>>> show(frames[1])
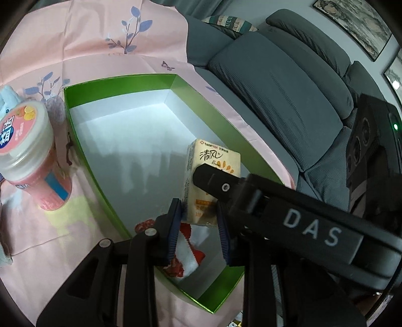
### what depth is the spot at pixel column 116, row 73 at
27.6 cm

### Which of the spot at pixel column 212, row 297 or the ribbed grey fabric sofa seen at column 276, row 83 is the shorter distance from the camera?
the spot at pixel column 212, row 297

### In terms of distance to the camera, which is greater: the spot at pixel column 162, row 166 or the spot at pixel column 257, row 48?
the spot at pixel column 257, row 48

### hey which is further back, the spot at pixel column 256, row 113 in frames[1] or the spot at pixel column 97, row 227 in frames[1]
the spot at pixel column 256, row 113 in frames[1]

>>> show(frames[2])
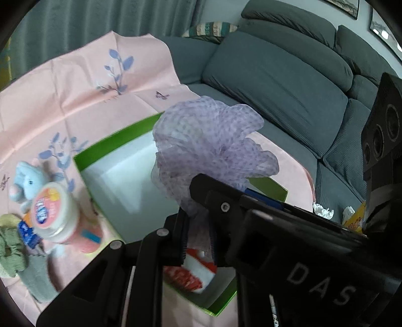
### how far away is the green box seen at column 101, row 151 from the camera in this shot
21.0 cm

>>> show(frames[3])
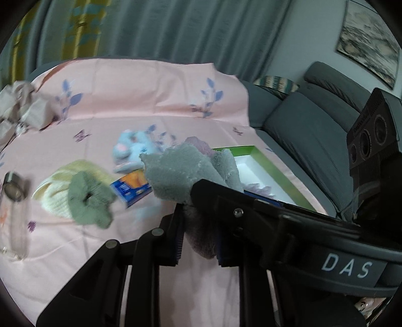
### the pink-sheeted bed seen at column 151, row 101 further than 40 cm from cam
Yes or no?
yes

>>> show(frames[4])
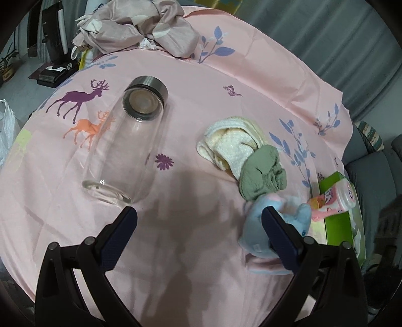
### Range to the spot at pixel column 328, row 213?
22.0 cm

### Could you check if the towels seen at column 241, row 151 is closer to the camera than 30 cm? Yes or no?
yes

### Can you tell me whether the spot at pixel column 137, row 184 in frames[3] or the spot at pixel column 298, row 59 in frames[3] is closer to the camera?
the spot at pixel column 137, row 184 in frames[3]

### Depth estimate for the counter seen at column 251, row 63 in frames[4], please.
42.1 cm

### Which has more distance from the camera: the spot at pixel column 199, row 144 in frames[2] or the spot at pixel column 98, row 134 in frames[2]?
the spot at pixel column 98, row 134 in frames[2]

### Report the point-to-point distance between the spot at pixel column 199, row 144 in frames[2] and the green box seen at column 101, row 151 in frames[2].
19.3 cm

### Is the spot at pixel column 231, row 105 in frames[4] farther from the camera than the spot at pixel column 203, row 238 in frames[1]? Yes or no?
yes

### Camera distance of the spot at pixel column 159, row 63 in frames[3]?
50.7 cm

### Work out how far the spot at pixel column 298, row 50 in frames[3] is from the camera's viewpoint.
86.5 cm

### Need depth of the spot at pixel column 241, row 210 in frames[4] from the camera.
20.6 cm

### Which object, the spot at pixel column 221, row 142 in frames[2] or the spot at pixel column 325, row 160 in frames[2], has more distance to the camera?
the spot at pixel column 325, row 160 in frames[2]

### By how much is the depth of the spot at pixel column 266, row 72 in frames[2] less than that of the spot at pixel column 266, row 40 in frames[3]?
43.6 cm

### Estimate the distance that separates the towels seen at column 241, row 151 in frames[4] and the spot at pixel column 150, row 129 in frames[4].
13.3 cm

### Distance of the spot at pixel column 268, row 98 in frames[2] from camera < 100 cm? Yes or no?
yes

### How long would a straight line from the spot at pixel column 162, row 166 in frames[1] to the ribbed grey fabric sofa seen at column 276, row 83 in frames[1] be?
58.7 cm

